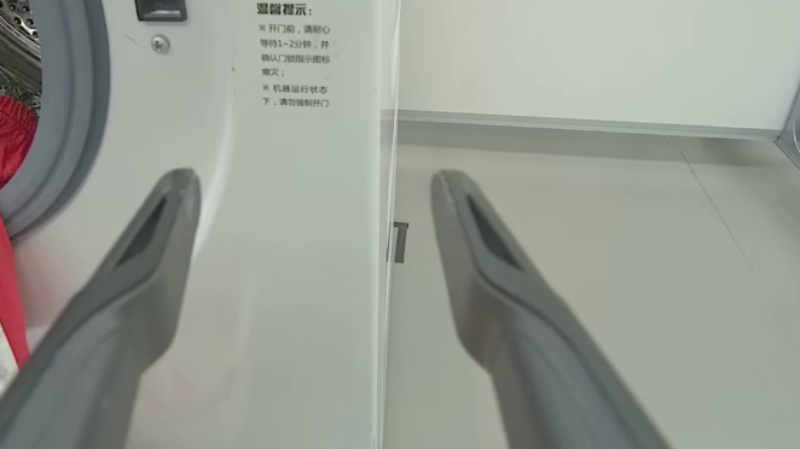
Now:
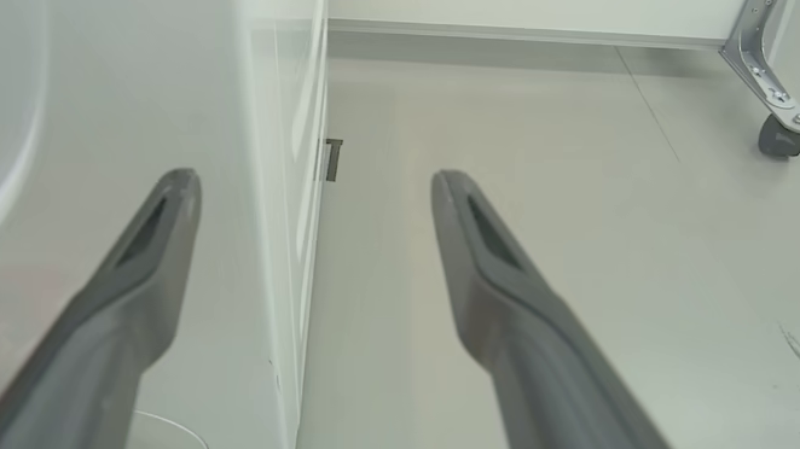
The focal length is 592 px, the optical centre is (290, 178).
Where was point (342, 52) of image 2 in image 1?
[411, 140]
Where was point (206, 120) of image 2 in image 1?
[341, 218]
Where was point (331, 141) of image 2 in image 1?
[399, 224]
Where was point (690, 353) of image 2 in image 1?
[759, 437]
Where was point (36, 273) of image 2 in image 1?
[182, 337]
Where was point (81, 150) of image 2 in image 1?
[239, 239]
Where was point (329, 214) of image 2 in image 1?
[399, 292]
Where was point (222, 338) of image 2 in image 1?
[330, 400]
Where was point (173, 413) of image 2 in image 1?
out of view
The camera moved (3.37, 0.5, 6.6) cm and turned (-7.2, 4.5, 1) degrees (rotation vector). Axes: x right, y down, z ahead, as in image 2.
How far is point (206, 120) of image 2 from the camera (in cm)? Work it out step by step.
In image 1: (341, 218)
Lens distortion: small
With the camera's turn undone = (341, 218) rotated by (7.2, -4.5, -1) degrees = (294, 143)
Disparity in x = 294 - 206 = 88 px
Pixels from centre = 294 - 290 = 4 px
Depth = (focal length · move right - pixels from centre · move ahead) / disparity = (592 · 3.37 - 4 · 6.6) / 88 = (1995.04 - 26.4) / 88 = 1968.64 / 88 = 22.4 cm
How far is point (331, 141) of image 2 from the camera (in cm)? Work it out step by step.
In image 1: (399, 224)
Lens distortion: small
With the camera's turn undone = (399, 224) rotated by (7.2, -4.5, -1) degrees = (351, 148)
Disparity in x = 351 - 331 = 20 px
Pixels from centre = 351 - 290 = 61 px
Depth = (focal length · move right - pixels from centre · move ahead) / disparity = (592 · 3.37 - 61 · 6.6) / 20 = (1995.04 - 402.6) / 20 = 1592.44 / 20 = 79.6 cm
